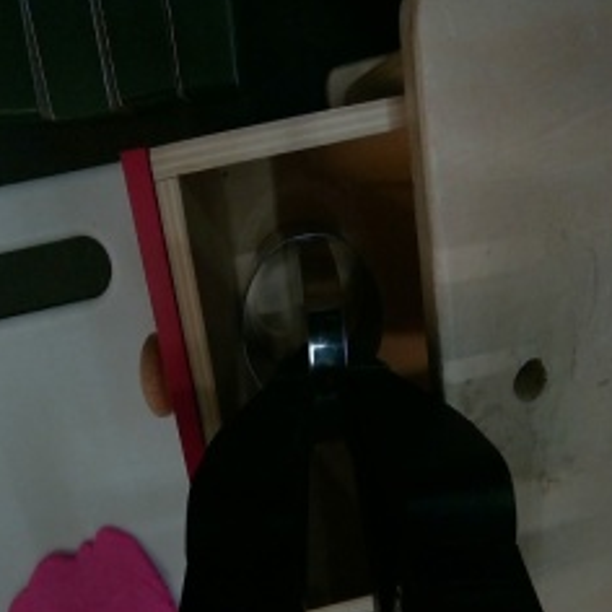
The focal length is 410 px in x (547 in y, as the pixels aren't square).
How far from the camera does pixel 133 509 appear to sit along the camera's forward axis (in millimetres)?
207

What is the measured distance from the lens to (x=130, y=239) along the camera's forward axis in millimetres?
185

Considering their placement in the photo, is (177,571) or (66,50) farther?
(177,571)

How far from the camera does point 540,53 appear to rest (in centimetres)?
9.6

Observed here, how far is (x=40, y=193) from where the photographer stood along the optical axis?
176mm

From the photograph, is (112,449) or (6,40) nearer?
(6,40)

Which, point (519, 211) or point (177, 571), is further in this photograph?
point (177, 571)

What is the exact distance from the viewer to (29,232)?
0.584 ft

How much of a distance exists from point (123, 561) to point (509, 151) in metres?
0.22

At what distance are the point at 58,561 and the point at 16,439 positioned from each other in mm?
53

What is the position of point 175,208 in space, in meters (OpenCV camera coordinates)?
(-0.034, -0.019, 0.104)

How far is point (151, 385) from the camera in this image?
0.14 meters

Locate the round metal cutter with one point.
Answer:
(309, 291)

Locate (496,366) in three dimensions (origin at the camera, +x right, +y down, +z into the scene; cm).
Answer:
(5.0, 1.2, 10.6)

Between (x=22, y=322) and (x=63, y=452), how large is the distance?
5.1 cm

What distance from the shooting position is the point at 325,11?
18.2cm

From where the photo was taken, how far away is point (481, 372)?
0.11m

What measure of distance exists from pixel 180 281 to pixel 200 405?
0.088 feet
